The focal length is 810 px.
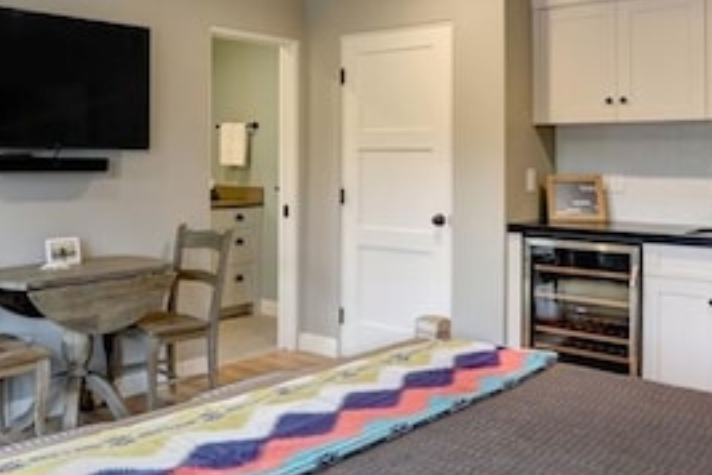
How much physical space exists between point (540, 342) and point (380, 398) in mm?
2518

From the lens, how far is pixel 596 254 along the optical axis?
4171 mm

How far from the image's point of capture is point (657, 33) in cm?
415

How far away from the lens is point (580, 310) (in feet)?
14.0

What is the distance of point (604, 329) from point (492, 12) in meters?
1.67

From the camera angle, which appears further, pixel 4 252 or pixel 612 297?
pixel 612 297

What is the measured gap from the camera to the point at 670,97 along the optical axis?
13.6 ft

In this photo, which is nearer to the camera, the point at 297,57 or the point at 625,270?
the point at 625,270

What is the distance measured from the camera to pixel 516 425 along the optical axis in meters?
1.96

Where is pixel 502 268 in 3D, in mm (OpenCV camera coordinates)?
(723, 134, 4343)

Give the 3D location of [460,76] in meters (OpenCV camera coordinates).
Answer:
(0.54, -0.88, 4.40)

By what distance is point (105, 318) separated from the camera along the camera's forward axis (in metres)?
3.33

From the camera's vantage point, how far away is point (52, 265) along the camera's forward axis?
349 centimetres

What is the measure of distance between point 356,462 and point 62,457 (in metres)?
0.56

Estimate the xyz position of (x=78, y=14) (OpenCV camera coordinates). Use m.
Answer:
(-1.34, -1.07, 3.65)

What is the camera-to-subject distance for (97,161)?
379cm

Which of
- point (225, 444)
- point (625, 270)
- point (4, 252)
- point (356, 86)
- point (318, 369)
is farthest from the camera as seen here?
point (356, 86)

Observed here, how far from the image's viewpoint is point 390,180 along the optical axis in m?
4.75

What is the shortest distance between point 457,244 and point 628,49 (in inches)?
51.8

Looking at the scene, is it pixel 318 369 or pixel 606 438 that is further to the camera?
pixel 318 369

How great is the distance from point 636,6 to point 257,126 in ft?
9.71

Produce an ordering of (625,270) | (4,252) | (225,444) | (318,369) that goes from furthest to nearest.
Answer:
(625,270) → (4,252) → (318,369) → (225,444)

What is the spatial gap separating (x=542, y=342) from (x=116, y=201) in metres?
2.27
